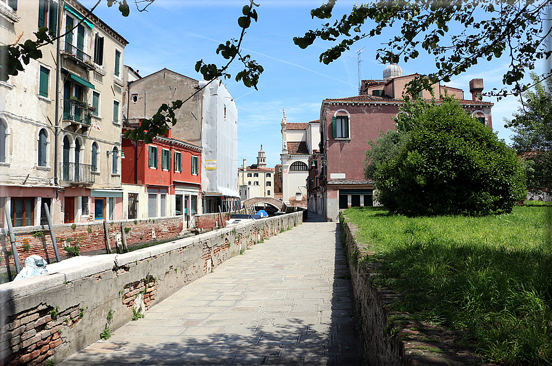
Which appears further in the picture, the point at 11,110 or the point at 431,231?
the point at 11,110

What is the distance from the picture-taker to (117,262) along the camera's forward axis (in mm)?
5453

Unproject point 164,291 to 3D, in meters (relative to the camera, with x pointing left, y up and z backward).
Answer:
(2.01, -1.95, -6.91)

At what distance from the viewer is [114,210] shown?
23984 millimetres

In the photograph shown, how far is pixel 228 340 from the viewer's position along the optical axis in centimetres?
490

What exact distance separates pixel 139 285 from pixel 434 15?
567 centimetres

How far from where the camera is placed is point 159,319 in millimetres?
5918

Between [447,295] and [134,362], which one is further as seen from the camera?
[134,362]

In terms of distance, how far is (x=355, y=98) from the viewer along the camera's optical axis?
1288 inches

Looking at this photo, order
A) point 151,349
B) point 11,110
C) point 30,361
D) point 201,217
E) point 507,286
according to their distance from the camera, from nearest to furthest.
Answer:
point 507,286 → point 30,361 → point 151,349 → point 11,110 → point 201,217

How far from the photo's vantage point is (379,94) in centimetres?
3644

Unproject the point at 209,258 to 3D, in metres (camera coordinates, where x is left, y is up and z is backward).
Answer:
(1.66, -1.90, -9.65)

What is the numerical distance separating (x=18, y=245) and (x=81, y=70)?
39.8 ft

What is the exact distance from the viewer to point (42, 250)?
42.1ft

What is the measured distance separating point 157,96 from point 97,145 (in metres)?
14.3

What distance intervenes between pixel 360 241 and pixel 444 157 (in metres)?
6.12

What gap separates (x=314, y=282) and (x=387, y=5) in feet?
18.2

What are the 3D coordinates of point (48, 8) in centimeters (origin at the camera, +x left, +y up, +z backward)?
(1022, 785, -1734)

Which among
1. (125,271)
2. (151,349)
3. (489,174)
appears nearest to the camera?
(151,349)

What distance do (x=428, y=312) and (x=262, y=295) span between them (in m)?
4.85

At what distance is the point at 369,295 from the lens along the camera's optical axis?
3.99m

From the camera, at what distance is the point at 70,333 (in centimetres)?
435

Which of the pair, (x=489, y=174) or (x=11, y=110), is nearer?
(x=489, y=174)
